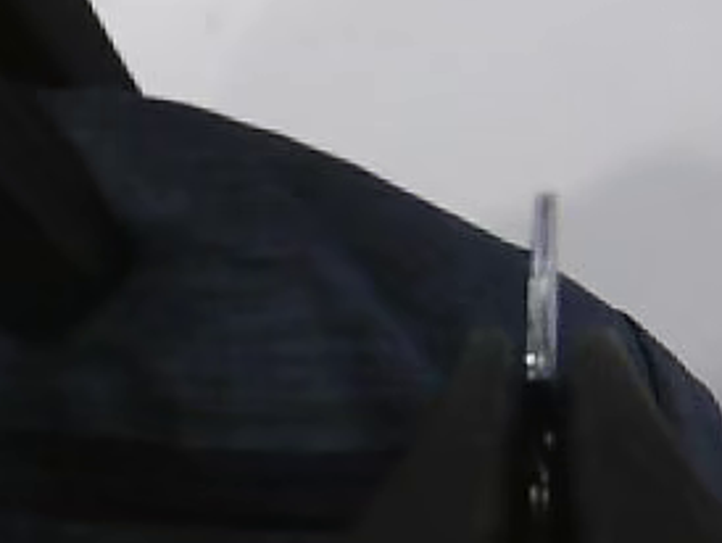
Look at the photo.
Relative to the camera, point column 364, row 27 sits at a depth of 17 in.
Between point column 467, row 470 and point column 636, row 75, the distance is 11 in.
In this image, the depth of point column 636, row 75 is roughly 14 in.
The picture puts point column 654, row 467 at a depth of 4 in.
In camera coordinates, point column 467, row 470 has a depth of 4 in.
